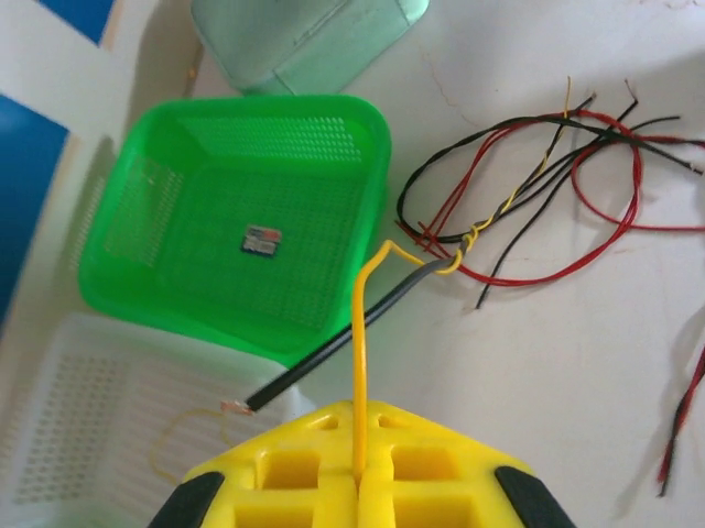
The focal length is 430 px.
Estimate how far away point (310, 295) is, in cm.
47.9
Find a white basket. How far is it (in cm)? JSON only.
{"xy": [116, 380], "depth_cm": 54.1}
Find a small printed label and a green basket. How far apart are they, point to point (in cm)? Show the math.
Small printed label: pixel (260, 241), depth ≈ 52.7 cm
Green basket: pixel (221, 184), depth ≈ 58.4 cm
Difference across the image ≈ 10.3 cm
Depth difference = 58.4 - 52.7 = 5.7 cm
Total distance = √(difference across the image² + depth difference²) = √(10.3² + 5.7²) = 11.8 cm
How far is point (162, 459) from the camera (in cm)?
50.3
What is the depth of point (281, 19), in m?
0.49
